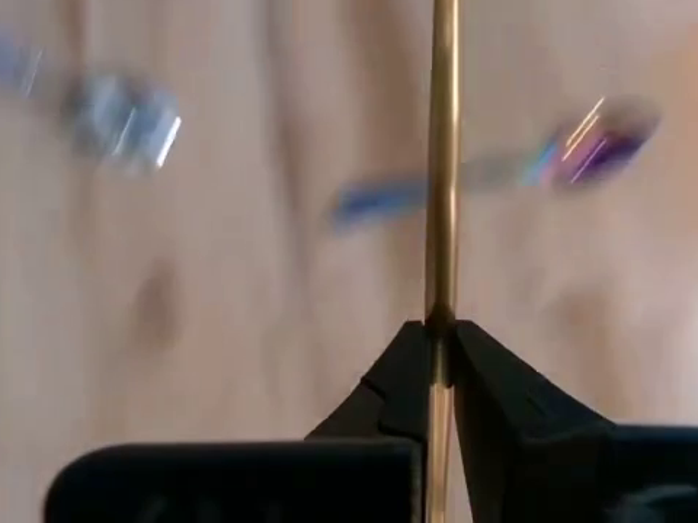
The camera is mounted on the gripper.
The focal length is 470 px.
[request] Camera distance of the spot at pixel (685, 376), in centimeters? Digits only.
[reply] 23
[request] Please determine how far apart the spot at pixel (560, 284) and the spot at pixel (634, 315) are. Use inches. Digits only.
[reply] 2
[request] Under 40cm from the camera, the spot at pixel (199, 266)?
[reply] Yes
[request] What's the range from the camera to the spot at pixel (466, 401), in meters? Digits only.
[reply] 0.08
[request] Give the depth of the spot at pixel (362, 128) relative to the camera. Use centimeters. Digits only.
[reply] 25
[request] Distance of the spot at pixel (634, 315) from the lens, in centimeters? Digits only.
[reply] 24
